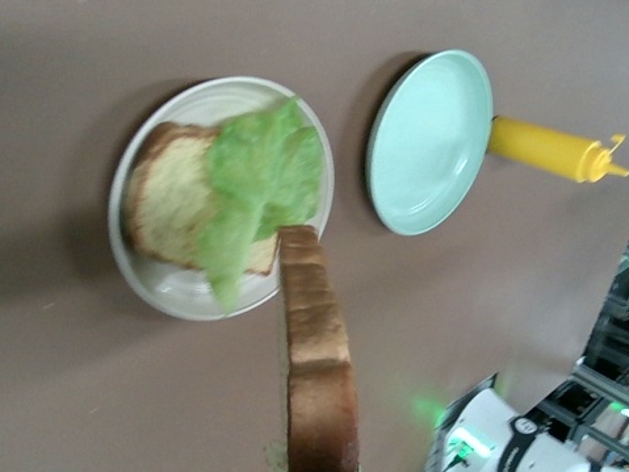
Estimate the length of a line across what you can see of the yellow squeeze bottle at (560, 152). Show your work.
Real span ≈ 14.7 cm
Edges: (490, 141), (611, 160)
Span in the image = √((611 - 490)² + (160 - 141)²) = 122 px
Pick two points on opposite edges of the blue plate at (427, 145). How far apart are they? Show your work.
Real span ≈ 20.4 cm
Edges: (398, 233), (458, 51)
Span in the image = √((458 - 398)² + (233 - 51)²) = 192 px
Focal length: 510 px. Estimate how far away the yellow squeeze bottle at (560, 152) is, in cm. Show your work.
Depth = focal length × real span / span in the image = 510 × 14.7 / 122 = 61.5 cm
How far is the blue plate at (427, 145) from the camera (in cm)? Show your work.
Depth = focal length × real span / span in the image = 510 × 20.4 / 192 = 54.2 cm
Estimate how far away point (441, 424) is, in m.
1.027
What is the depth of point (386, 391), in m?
0.794
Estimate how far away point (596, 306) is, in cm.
156.4
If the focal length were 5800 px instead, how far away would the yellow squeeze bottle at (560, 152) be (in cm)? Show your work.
Depth = focal length × real span / span in the image = 5800 × 14.7 / 122 = 698.9 cm
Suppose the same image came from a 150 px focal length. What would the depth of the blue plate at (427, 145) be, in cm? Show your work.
Depth = focal length × real span / span in the image = 150 × 20.4 / 192 = 15.9 cm
